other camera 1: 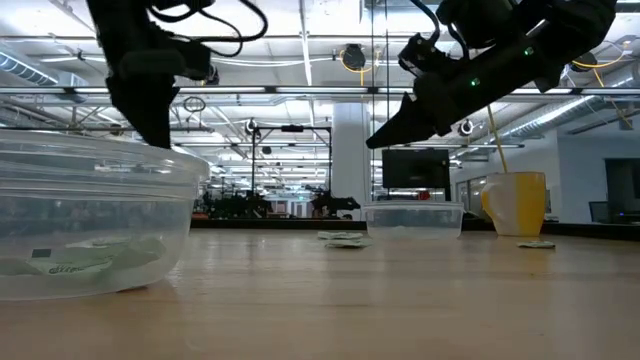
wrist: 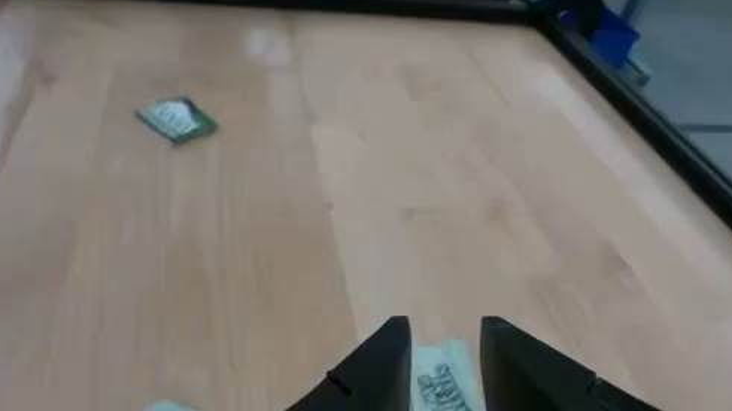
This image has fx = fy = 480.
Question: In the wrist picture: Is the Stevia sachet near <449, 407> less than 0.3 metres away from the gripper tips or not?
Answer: Yes.

